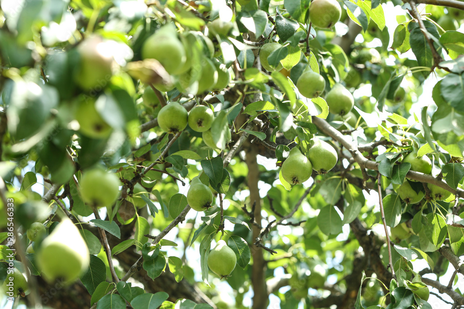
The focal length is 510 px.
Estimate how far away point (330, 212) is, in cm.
122.8
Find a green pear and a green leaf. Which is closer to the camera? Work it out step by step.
Green pear: pixel (63, 253), depth ~ 56.9 cm
Green leaf: pixel (204, 256), depth ~ 91.9 cm
Comparison: 56.9 < 91.9
Closer: green pear
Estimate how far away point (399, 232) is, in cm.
117.0
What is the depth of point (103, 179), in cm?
59.9
